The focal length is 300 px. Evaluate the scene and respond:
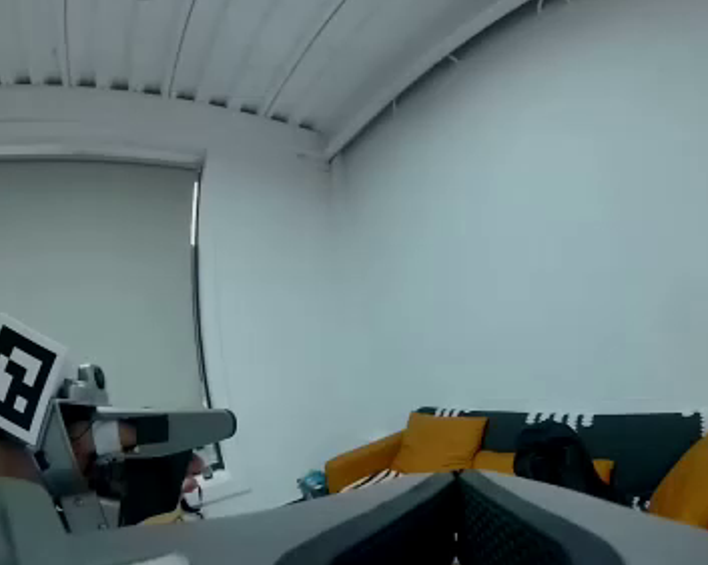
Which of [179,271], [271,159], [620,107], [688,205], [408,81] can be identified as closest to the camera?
[688,205]

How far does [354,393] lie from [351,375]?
17.9 cm

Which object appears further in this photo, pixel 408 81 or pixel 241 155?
pixel 241 155

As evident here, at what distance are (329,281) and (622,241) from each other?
2446mm

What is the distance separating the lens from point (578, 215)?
3.963 ft

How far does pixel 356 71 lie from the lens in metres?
2.35

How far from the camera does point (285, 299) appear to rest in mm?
2757

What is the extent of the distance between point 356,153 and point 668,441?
3.27 meters

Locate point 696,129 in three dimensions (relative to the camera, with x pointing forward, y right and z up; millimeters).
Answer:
(716, 1378, 773)

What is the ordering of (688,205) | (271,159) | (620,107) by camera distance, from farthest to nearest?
(271,159)
(620,107)
(688,205)

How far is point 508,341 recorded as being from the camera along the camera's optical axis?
1.51m

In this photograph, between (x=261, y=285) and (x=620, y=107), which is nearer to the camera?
(x=620, y=107)

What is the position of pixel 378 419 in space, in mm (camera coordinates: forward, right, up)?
(2575, 167, -1224)

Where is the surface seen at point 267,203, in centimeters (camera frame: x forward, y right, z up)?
(284.2, -78.3, 70.6)

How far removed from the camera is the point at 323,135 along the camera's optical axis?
10.471 ft

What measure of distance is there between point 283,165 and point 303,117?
0.50 m

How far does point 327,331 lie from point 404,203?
4.428 ft

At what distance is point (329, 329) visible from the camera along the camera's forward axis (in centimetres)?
289.8

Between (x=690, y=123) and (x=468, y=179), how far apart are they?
1.28m

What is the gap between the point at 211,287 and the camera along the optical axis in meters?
2.49

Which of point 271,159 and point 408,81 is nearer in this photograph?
point 408,81

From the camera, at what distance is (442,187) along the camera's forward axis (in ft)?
6.61

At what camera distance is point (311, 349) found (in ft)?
9.10
